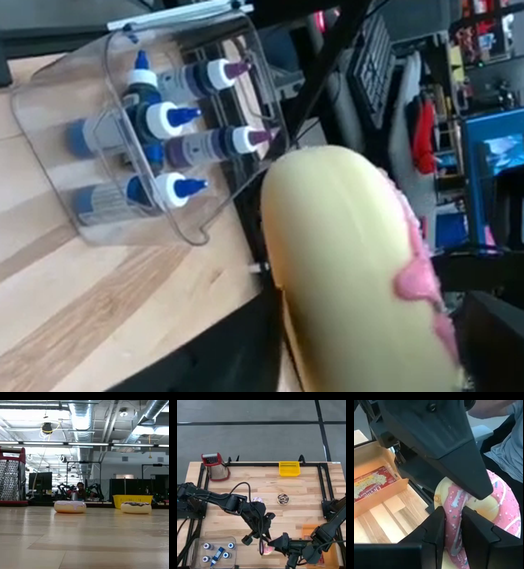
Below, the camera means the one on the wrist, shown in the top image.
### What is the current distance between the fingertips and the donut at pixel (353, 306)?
17 mm

